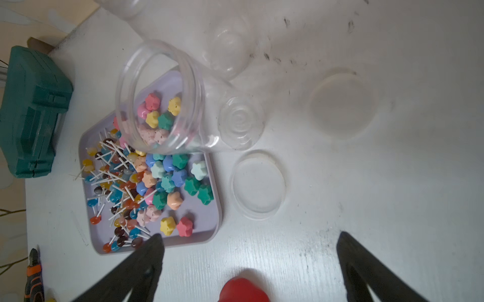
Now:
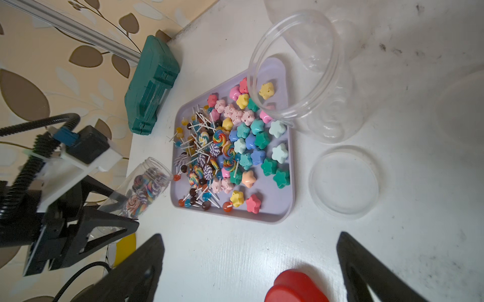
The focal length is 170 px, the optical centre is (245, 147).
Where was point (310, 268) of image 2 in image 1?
[248, 271]
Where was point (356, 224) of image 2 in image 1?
[274, 219]
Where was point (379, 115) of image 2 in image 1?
[274, 119]
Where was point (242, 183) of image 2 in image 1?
[169, 207]
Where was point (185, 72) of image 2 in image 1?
[82, 90]
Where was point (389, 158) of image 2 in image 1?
[287, 156]
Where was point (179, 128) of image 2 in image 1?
[86, 160]
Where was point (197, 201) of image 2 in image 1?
[126, 240]
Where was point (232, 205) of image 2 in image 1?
[163, 235]
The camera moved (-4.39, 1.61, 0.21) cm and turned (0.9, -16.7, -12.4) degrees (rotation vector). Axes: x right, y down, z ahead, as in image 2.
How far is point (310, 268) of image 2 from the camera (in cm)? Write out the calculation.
Same point in image 1: (248, 271)
Lens distortion: small, but non-square pixels can throw off triangulation
Depth: about 19.2 cm
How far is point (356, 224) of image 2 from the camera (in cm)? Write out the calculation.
Same point in image 1: (274, 219)
Lens distortion: small, but non-square pixels can throw off triangulation
Depth: about 17.1 cm
